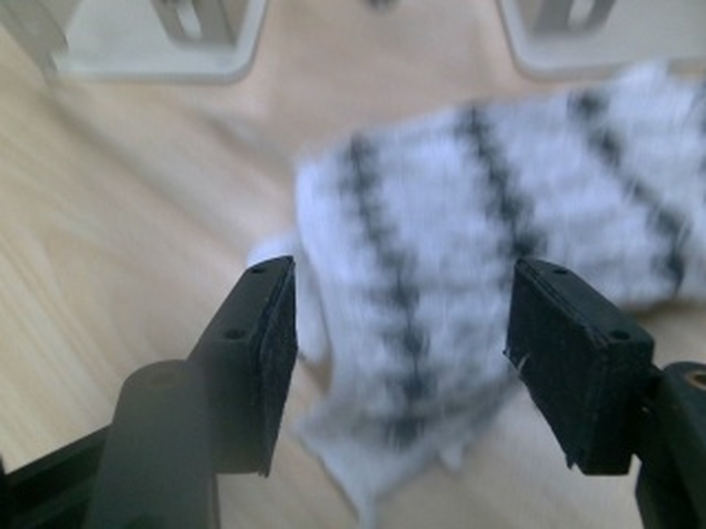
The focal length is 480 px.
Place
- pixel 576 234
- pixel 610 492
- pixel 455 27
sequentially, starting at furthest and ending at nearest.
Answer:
pixel 455 27, pixel 576 234, pixel 610 492

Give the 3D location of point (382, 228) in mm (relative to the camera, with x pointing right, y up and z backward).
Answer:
(9, 11, -149)

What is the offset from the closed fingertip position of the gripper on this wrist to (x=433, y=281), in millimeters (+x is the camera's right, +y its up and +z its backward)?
(13, 2, -28)

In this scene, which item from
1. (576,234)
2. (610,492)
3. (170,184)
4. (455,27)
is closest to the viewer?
(610,492)

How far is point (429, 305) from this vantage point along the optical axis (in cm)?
13.8

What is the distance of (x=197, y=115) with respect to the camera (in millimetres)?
182

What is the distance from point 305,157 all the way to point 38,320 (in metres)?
0.101

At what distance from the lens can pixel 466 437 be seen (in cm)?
12.9

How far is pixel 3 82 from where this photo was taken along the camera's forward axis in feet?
0.645

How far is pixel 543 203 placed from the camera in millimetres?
148

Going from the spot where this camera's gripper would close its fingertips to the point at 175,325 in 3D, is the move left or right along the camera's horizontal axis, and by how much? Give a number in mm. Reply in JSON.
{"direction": "left", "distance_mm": 65}

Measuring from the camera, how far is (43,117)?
0.614ft

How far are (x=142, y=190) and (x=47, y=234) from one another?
0.114ft

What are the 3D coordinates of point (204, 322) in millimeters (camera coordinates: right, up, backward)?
(-46, -18, -148)

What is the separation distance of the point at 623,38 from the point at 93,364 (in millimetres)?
220

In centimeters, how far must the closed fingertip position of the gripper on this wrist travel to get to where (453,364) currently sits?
3.3

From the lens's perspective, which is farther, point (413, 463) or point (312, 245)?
point (312, 245)

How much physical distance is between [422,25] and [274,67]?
0.062 metres

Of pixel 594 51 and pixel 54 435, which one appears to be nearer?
pixel 54 435

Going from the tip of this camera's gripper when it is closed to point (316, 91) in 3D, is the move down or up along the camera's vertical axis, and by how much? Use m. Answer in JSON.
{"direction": "up", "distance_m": 0.072}

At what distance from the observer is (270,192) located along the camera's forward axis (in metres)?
0.166

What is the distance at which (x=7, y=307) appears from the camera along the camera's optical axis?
15.5 cm

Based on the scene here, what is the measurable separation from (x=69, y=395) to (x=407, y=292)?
0.104 m

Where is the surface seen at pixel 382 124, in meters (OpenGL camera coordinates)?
(0.011, 0.051, -0.174)

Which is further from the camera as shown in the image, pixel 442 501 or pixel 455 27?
pixel 455 27

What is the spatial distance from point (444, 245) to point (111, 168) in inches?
4.84

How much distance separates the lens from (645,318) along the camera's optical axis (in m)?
0.139
